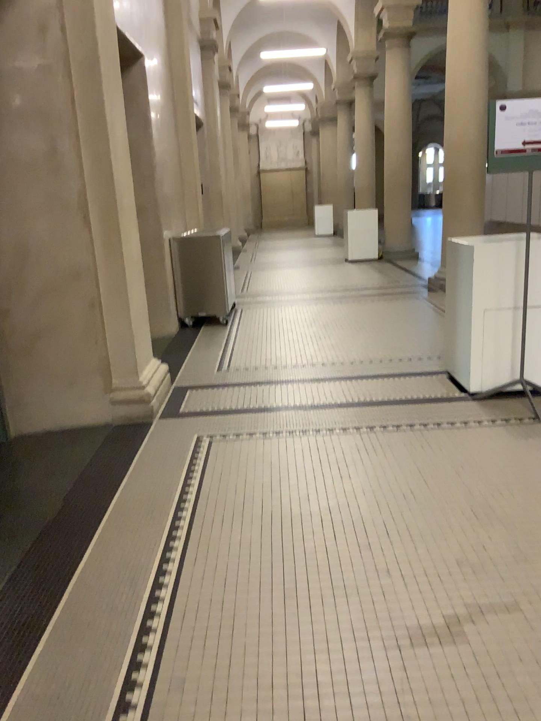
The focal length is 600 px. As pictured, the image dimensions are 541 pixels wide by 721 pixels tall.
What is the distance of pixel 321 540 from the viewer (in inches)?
97.0

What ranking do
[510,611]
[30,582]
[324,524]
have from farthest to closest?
[324,524] → [30,582] → [510,611]

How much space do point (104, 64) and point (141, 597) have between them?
294 centimetres

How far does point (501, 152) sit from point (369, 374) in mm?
1827

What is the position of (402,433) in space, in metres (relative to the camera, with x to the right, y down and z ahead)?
(0.77, 0.44, 3.52)

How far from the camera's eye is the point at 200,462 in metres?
3.27

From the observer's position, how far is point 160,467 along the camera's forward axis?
3.24 m

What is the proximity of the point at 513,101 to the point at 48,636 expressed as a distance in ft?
11.4

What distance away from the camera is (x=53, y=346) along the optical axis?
3.73m

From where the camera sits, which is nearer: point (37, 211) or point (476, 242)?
point (37, 211)

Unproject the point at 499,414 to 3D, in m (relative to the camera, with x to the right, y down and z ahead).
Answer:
(1.40, 0.34, 3.72)

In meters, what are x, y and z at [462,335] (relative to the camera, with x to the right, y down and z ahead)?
(1.29, -0.16, 4.09)

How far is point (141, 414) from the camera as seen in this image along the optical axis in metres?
4.03

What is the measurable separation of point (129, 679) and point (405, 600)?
0.94 meters

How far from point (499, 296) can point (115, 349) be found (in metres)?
2.49

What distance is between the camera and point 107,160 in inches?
143

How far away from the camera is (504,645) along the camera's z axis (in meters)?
1.86

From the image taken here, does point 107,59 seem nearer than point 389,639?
No

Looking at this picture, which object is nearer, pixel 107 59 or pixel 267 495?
pixel 267 495

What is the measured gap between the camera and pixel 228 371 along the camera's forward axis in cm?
487

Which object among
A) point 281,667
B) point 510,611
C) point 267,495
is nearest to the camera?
point 281,667

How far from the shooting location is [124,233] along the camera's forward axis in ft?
12.6

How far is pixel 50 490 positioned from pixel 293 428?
1.42 meters
